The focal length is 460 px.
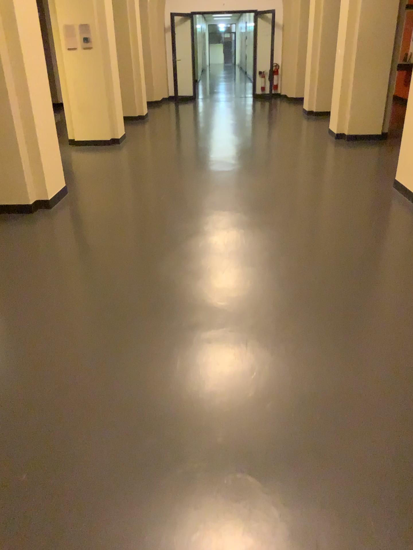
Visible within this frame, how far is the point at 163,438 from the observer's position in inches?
70.9

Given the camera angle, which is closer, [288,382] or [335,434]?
[335,434]

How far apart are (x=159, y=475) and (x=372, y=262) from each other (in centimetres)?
219

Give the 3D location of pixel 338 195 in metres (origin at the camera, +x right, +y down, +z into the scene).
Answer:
(1.33, -0.74, 4.57)

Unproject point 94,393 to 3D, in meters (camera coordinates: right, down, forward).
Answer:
(-0.50, 0.56, 2.05)

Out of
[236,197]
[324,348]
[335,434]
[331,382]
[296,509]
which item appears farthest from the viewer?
[236,197]

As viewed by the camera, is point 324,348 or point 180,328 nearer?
point 324,348

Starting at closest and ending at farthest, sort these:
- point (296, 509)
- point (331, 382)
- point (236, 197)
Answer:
point (296, 509) → point (331, 382) → point (236, 197)

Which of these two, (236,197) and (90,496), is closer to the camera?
(90,496)

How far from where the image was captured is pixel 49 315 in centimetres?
266

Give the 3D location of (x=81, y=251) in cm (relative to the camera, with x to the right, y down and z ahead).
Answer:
(-95, -14, 351)

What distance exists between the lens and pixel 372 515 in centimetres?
149

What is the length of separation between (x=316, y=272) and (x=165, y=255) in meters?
1.10

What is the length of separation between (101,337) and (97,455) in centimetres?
82

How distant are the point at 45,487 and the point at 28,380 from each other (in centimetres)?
64

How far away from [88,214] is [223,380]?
8.75ft

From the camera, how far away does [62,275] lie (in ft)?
10.3

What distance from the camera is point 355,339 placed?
2.37m

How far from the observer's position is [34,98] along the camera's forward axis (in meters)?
4.14

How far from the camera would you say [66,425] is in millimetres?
1868

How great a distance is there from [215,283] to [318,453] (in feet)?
4.72

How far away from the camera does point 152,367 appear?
7.27 feet

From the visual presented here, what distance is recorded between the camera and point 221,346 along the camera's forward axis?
236 centimetres
